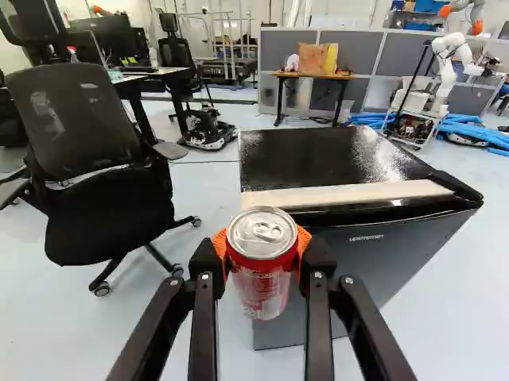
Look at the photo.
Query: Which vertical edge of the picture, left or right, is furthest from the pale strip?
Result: left
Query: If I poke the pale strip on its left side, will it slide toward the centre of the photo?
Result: no
